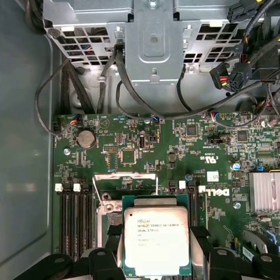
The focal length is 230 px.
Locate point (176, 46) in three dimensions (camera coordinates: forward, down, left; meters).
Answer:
(0.195, -0.079, -0.031)

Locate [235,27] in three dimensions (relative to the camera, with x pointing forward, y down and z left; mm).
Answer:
(207, -102, -86)

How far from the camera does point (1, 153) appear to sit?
18.1cm

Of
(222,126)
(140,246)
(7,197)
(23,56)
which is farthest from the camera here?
(222,126)

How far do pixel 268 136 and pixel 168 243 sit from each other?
189mm

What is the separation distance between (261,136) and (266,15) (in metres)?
0.129

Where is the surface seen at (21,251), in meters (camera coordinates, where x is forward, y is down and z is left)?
(0.207, 0.101, 0.107)

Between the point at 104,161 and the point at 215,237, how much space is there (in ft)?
0.501

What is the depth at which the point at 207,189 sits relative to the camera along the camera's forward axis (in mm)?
262

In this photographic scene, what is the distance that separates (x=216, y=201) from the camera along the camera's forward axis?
26.0 cm

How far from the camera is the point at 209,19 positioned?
19.7 centimetres

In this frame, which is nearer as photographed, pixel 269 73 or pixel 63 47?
pixel 269 73

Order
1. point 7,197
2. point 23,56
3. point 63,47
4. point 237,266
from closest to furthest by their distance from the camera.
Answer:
point 237,266 → point 7,197 → point 23,56 → point 63,47

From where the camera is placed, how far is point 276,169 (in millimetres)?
258

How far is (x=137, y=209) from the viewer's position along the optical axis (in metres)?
0.152

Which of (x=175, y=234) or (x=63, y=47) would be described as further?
(x=63, y=47)

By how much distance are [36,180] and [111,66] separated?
0.516 feet

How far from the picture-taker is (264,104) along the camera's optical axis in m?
0.258

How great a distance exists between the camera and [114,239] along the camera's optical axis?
0.129 meters

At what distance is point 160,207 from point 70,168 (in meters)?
0.152

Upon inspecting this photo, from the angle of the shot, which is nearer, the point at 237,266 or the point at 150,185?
the point at 237,266

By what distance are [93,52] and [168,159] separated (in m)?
0.147

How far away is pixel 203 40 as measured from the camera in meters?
0.231
